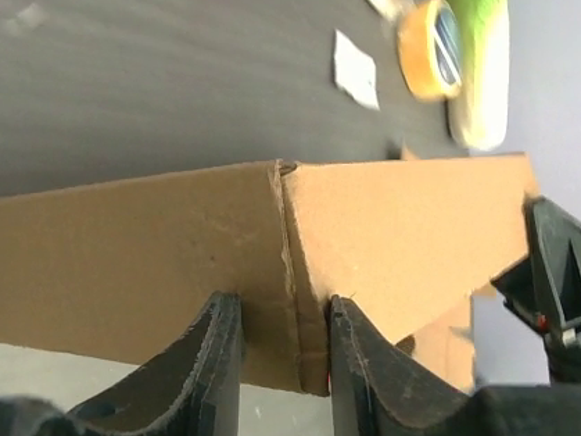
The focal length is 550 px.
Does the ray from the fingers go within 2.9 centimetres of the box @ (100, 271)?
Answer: Nope.
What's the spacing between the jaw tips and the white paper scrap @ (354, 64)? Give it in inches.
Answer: About 15.9 inches.
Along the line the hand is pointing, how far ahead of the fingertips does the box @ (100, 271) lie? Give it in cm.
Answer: About 2.3 centimetres.
